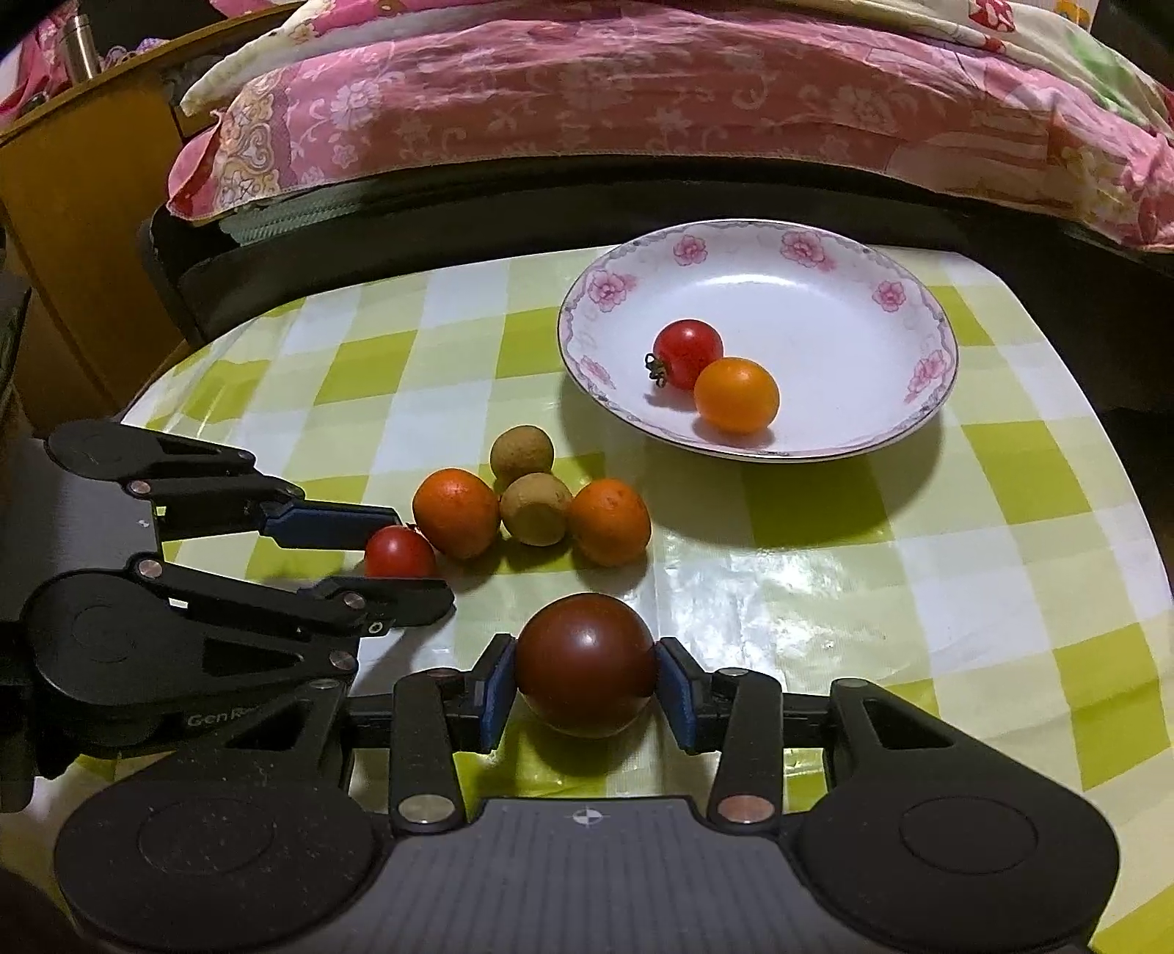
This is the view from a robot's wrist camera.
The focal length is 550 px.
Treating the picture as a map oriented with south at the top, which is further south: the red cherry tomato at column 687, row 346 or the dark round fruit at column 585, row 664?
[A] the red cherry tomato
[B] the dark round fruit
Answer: [A] the red cherry tomato
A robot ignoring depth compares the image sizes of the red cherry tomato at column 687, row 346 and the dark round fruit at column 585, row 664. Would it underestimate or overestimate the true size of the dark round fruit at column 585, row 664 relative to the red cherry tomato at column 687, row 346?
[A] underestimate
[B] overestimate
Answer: [B] overestimate
